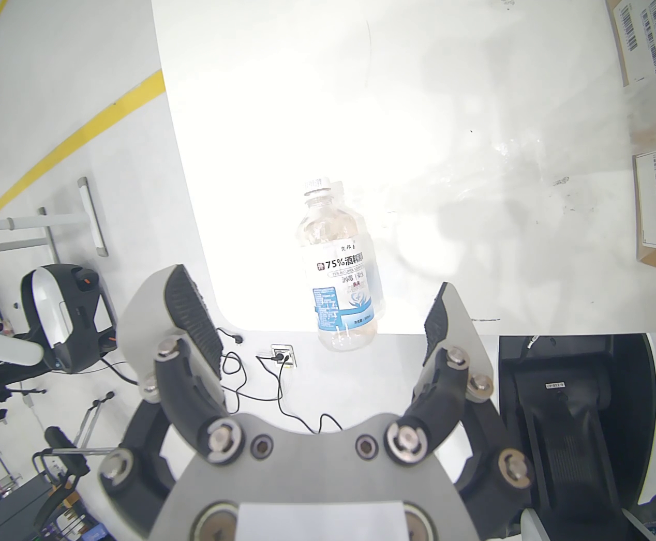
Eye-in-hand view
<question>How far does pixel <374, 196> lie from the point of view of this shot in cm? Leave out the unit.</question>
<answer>27.0</answer>
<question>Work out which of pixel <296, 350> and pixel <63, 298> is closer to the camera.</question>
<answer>pixel <296, 350></answer>
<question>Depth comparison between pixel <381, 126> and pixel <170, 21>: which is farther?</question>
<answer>pixel <170, 21></answer>
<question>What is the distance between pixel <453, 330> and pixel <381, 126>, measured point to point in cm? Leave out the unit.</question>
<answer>22.8</answer>
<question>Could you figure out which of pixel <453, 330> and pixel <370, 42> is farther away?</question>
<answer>pixel <370, 42></answer>
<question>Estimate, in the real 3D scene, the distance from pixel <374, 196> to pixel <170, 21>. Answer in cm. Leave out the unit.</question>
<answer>36.5</answer>
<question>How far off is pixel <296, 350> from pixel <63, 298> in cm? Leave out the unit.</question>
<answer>145.7</answer>
